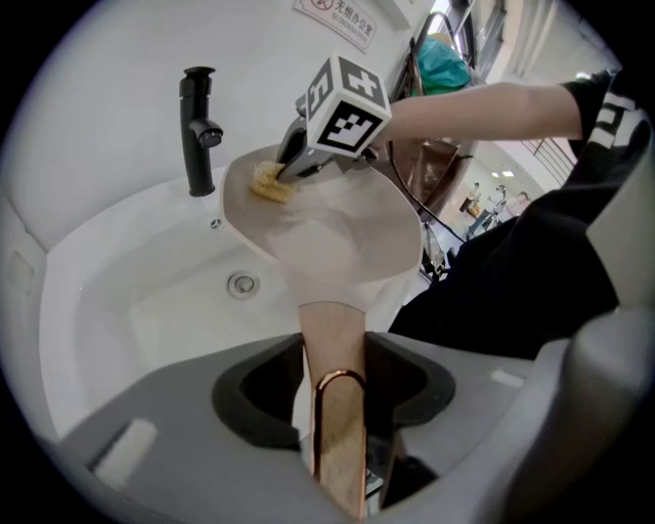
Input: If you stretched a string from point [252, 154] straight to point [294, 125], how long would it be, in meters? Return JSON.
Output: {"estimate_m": 0.081}
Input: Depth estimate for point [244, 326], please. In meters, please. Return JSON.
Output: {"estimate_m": 0.243}
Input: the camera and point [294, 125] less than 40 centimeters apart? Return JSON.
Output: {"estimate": true}
